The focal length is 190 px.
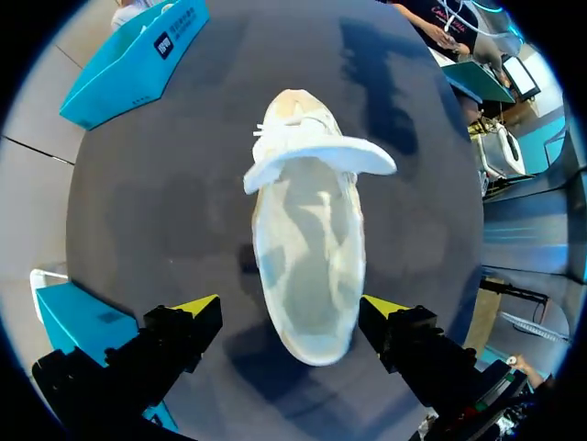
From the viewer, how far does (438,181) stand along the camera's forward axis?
242mm

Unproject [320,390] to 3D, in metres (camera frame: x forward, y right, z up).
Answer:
(0.222, 0.046, -0.261)

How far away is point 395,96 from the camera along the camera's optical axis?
0.826ft

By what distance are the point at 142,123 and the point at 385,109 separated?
0.44m

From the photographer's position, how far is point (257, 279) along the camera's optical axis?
23.3 centimetres

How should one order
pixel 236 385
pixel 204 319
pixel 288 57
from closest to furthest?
pixel 204 319, pixel 236 385, pixel 288 57

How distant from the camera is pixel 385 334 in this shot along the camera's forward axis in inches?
2.67

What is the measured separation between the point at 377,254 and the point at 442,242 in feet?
0.41

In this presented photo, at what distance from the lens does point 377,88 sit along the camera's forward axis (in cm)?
25.2

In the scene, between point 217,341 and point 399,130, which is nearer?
point 217,341

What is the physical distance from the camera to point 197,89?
25.1cm

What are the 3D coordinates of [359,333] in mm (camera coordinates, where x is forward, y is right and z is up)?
(229, 94, -152)

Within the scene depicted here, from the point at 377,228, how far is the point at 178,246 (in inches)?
10.66

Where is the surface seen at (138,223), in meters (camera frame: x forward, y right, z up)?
(0.237, -0.241, 0.002)

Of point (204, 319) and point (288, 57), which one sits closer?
point (204, 319)

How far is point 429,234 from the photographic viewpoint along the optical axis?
237mm

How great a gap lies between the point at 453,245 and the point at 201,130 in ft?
1.44

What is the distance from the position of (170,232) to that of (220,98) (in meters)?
0.22

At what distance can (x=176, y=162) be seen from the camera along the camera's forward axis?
0.24 meters

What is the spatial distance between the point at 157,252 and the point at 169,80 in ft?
1.12

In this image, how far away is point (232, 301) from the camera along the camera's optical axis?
23.1cm

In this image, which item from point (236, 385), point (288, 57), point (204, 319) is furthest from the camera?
point (288, 57)

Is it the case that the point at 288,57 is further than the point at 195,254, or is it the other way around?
the point at 288,57
